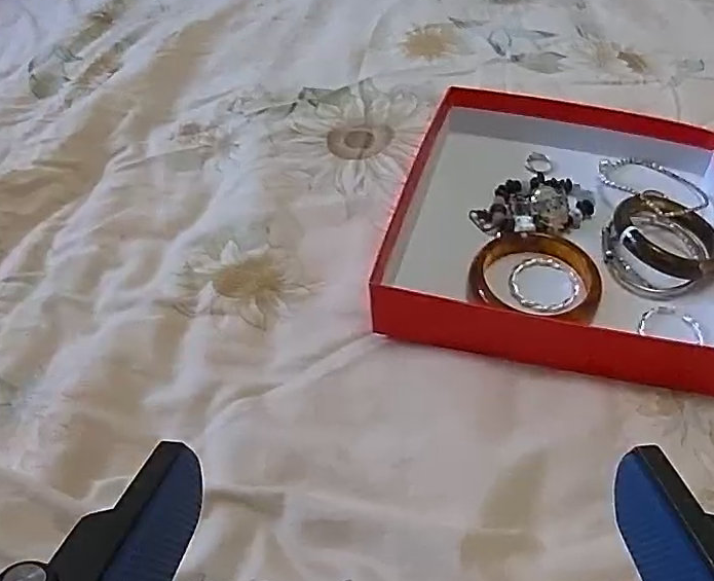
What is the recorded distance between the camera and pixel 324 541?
25.7 centimetres

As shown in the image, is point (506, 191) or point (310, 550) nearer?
point (310, 550)

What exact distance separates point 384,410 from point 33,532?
0.601 feet

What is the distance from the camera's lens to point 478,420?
11.56 inches

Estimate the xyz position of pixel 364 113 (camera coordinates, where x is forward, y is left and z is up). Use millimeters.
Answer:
(501, -5, 143)

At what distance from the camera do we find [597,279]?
1.113 ft

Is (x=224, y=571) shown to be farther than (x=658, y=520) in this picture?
Yes

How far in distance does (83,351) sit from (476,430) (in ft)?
0.756

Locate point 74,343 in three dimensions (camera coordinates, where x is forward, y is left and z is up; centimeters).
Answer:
(35.9, 17.3, -3.3)

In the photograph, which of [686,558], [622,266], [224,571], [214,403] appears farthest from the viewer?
[622,266]

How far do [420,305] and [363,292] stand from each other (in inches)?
2.49

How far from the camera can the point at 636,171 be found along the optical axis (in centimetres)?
41.7

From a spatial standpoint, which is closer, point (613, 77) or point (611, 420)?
point (611, 420)

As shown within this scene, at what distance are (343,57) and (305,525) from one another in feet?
1.542

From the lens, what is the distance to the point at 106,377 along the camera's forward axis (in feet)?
1.102

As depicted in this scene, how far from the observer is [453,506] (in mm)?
262

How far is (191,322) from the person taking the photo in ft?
1.191

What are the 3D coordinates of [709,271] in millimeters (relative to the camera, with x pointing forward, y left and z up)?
(337, -209, 11)

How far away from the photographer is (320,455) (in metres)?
0.290

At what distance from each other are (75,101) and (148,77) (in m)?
0.098

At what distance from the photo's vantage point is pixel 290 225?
41.1cm

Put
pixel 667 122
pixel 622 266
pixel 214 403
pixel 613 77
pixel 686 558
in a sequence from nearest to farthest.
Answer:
pixel 686 558 < pixel 214 403 < pixel 622 266 < pixel 667 122 < pixel 613 77

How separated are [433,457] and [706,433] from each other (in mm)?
137
